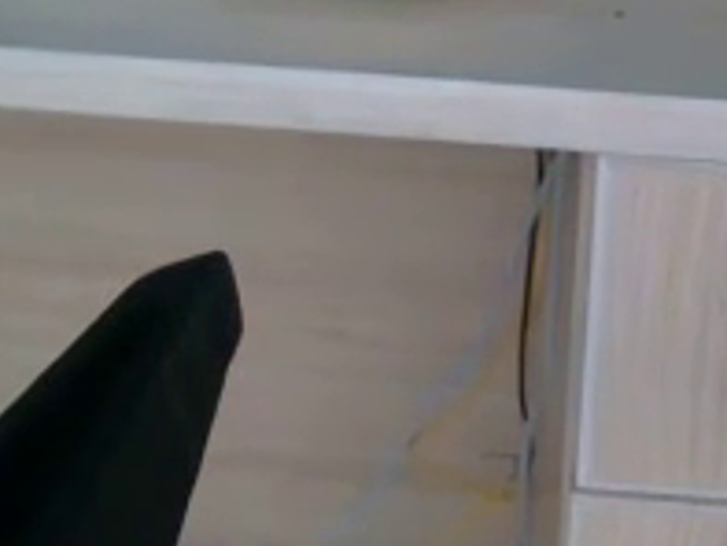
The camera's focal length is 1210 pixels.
Seen from the camera, which is farther off, pixel (201,212) or pixel (573,53)?
Pixel (201,212).
pixel (112,79) further than 20 cm from cam
True or false?
True.
Find the depth of pixel (474,308). (Unit: cm)
Roughly 92.0 cm.
How far do you reckon pixel (474,308) is from pixel (573,53)? (Unit: cm)
Roughly 58.5 cm.
Say whether pixel (584,164) is located less than 20 cm from the camera that shot this. True or false?
False.
